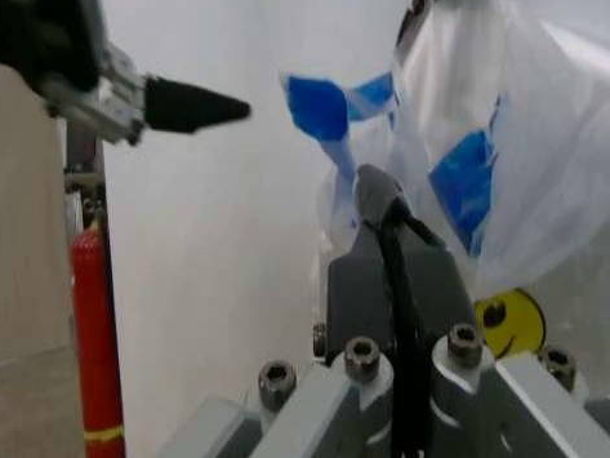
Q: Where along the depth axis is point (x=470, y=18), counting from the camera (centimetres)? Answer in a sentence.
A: The distance between the lens and point (x=470, y=18) is 34.7 cm.
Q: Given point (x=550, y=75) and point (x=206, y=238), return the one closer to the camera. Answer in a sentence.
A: In this photo, of point (x=550, y=75) and point (x=206, y=238), the one closer to the camera is point (x=550, y=75).
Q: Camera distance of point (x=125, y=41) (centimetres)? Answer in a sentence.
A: Point (x=125, y=41) sits 81.1 cm from the camera.
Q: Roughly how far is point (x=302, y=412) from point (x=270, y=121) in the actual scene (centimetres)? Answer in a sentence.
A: A string stretched from point (x=302, y=412) to point (x=270, y=121) would measure 49.9 cm.
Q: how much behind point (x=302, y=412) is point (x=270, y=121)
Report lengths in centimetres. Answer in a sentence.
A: Along the depth axis, point (x=270, y=121) lies beyond point (x=302, y=412) by 48.0 cm.
